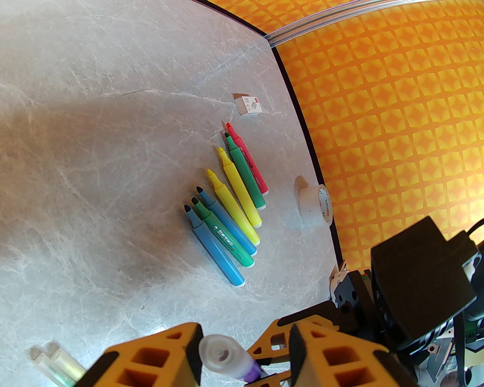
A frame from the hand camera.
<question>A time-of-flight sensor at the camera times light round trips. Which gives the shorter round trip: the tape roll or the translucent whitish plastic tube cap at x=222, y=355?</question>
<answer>the translucent whitish plastic tube cap</answer>
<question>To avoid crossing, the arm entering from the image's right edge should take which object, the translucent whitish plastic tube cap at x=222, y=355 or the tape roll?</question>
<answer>the tape roll</answer>
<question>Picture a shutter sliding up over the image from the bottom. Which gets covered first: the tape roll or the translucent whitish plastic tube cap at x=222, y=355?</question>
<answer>the translucent whitish plastic tube cap</answer>
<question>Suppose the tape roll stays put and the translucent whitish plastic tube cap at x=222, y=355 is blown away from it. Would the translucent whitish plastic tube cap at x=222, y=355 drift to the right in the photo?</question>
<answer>no</answer>
